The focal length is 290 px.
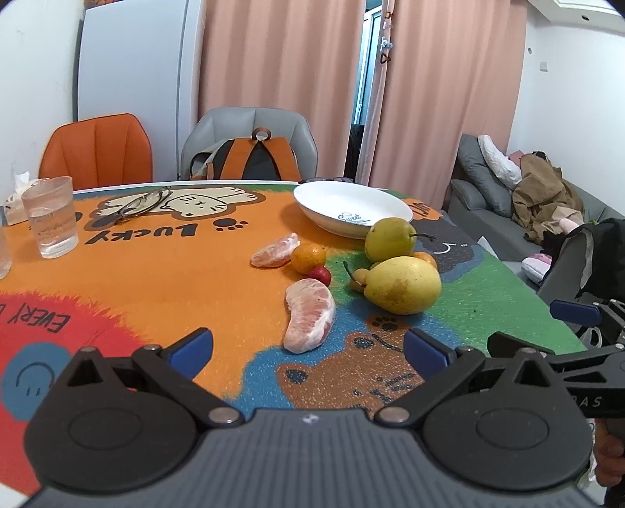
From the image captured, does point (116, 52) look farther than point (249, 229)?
Yes

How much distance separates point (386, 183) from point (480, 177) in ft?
2.502

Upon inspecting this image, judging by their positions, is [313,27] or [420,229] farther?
[313,27]

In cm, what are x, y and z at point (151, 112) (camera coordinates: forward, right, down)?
(94.1, -63.9, -60.1)

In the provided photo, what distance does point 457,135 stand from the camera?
185.3 centimetres

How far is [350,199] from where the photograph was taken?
0.546 meters

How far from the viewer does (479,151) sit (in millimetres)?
1914

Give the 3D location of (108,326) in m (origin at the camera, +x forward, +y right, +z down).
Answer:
(0.225, -0.191, 0.063)

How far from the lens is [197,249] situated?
1.186ft

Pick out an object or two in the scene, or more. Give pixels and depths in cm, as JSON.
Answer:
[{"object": "green pear", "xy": [389, 239], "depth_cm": 33.2}, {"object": "sofa", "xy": [508, 203], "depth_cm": 173.6}, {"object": "large yellow fruit", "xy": [402, 285], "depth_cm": 26.4}, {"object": "backpack", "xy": [254, 158], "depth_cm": 86.5}, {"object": "small red fruit", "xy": [321, 274], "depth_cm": 31.0}, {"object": "white bowl", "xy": [352, 208], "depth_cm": 52.8}]

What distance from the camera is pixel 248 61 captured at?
130.7 centimetres

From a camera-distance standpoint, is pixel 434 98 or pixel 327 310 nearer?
pixel 327 310

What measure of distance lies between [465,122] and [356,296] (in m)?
2.215

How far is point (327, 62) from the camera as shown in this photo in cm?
140.1

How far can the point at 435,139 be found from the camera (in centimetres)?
181.1

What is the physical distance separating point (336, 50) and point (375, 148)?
0.679m

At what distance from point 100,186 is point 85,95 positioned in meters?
0.431

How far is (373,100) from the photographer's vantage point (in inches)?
61.36
